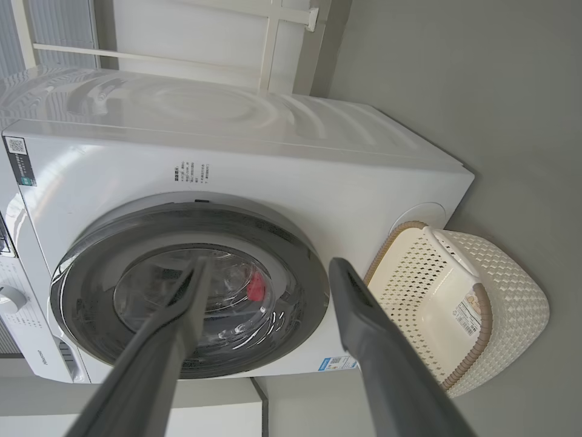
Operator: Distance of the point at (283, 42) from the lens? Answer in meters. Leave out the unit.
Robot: 1.278
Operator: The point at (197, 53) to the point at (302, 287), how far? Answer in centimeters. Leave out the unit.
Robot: 118.0
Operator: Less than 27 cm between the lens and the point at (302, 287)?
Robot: No
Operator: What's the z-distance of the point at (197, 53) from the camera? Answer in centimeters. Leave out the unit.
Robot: 127.0
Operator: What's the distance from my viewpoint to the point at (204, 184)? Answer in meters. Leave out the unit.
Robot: 0.419
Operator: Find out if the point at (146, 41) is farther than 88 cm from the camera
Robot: Yes
